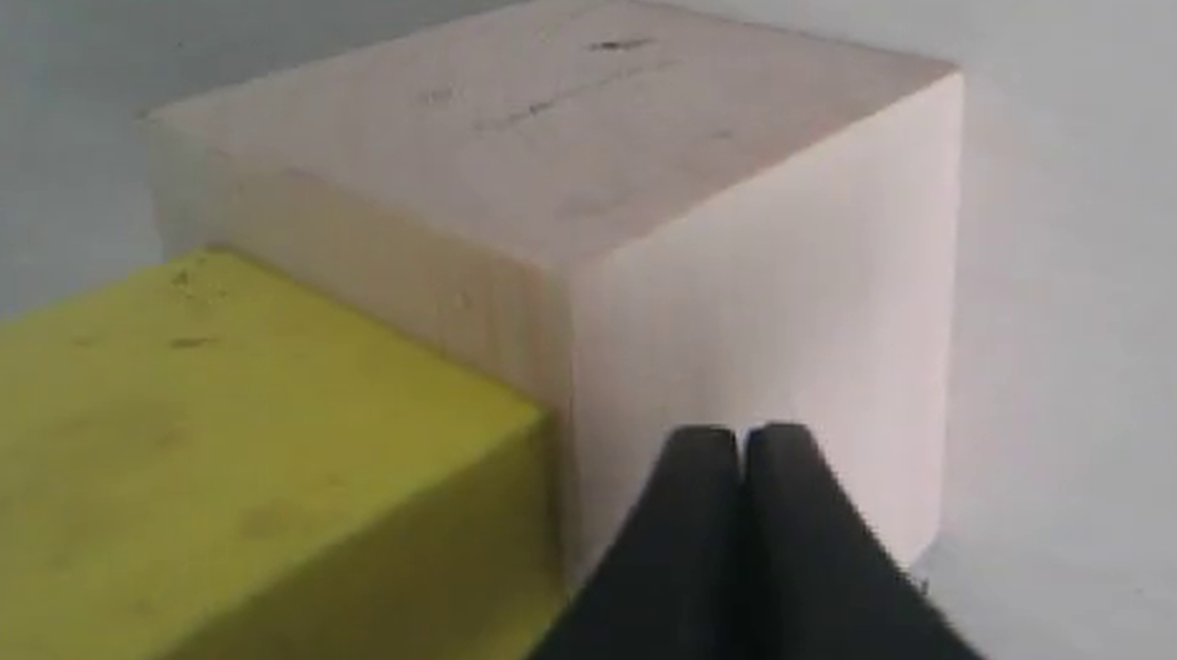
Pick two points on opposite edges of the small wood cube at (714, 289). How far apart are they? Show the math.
True span ~ 9.3 cm
Opposite edges: (288, 273), (950, 299)
Span in pixels = sqrt((950 - 288)**2 + (299 - 273)**2) = 663 px
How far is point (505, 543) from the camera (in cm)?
12.1
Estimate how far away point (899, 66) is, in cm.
17.0
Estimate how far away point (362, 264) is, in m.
0.136
